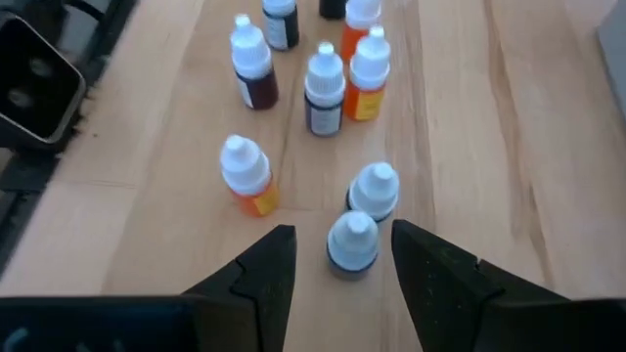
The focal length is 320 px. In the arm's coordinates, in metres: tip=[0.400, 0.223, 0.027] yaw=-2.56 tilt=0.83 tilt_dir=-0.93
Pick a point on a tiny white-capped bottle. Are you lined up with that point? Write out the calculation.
Tiny white-capped bottle: pixel (353, 244)
Spot straight below the gripper: (345, 231)
Gap right in the picture ≈ 0.001 m
Gap up in the picture ≈ -0.007 m
Picture right, in the arm's axes = (cos(yaw), sin(yaw)) = (cos(-2.56), sin(-2.56)) = (-0.836, -0.549)
Picture up, in the arm's axes = (-sin(yaw), cos(yaw)) = (0.549, -0.836)
Move = gap right · picture right + gap up · picture up = 0.001 · (-0.836, -0.549) + (-0.007) · (0.549, -0.836) = (-0.005, 0.005) m
Target = tip + move = (0.400, 0.223) + (-0.005, 0.005) = (0.395, 0.228) m
Distance to move = √((-0.005)² + 0.005²) = 0.007 m
Lined up (within 0.02 m)? 0.007 < 0.02, so yes
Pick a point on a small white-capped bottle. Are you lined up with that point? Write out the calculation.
Small white-capped bottle: pixel (325, 81)
Spot straight below the gripper: (345, 231)
Gap right in the picture ≈ -0.007 m
Gap up in the picture ≈ 0.061 m
Picture right, in the arm's axes = (cos(yaw), sin(yaw)) = (cos(-2.56), sin(-2.56)) = (-0.836, -0.549)
Picture up, in the arm's axes = (-sin(yaw), cos(yaw)) = (0.549, -0.836)
Move = gap right · picture right + gap up · picture up = -0.007 · (-0.836, -0.549) + 0.061 · (0.549, -0.836) = (0.039, -0.047) m
Target = tip + move = (0.400, 0.223) + (0.039, -0.047) = (0.439, 0.176) m
Distance to move = √(0.039² + (-0.047)²) = 0.061 m
Lined up (within 0.02 m)? 0.061 ≥ 0.02, so no
